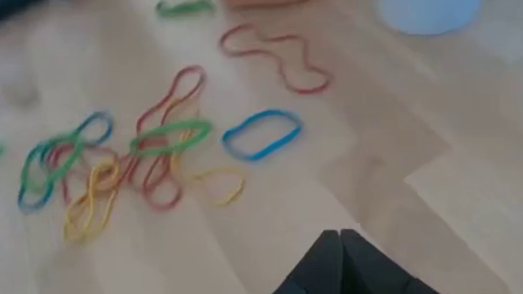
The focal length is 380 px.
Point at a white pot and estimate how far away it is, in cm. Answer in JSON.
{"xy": [427, 8], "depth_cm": 32.7}
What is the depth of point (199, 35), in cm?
41.5
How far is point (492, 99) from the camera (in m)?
0.300
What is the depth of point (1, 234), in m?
0.333
